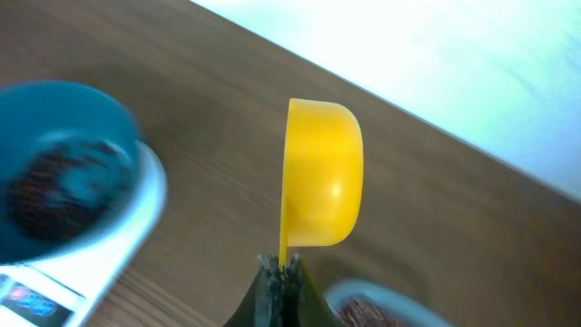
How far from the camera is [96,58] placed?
41.6 centimetres

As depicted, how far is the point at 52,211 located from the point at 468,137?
0.55m

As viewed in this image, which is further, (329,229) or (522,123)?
(522,123)

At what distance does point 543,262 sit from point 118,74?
64.6 cm

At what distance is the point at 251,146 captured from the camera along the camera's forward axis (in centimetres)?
40.1

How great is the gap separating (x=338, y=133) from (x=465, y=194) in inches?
15.82

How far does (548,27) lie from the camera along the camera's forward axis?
0.981 ft

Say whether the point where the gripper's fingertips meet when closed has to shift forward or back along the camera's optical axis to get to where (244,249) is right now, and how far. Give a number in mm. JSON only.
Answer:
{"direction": "forward", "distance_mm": 250}

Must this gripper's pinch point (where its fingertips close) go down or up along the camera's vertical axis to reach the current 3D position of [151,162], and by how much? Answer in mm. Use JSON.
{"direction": "up", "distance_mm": 36}

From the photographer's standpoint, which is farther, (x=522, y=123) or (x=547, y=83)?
(x=522, y=123)

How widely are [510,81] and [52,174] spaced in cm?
53.5

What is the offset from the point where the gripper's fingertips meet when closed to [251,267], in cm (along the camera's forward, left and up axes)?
(24.3, 4.1, -8.5)

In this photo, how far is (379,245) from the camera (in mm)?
374

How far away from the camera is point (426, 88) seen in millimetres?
425

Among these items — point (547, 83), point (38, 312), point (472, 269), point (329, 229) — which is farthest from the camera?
point (472, 269)

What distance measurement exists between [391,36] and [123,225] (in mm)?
390

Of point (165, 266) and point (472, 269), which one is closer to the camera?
point (165, 266)

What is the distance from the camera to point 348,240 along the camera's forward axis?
37.0 cm

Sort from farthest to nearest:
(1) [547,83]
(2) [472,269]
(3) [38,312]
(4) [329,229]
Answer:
(2) [472,269]
(1) [547,83]
(3) [38,312]
(4) [329,229]

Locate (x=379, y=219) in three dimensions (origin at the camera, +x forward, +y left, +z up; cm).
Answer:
(38.8, -12.0, -7.4)

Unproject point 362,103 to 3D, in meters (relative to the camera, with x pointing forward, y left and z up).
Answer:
(0.463, -0.118, 0.094)

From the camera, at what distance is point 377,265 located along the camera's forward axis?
36.3 cm

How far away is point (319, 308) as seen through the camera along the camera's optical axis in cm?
6.2

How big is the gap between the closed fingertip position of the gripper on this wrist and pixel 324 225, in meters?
0.02

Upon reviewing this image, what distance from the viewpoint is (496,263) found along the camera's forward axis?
39.0 cm

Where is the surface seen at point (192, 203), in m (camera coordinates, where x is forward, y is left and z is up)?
(0.357, 0.115, -0.049)

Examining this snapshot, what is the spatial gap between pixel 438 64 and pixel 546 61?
109 mm
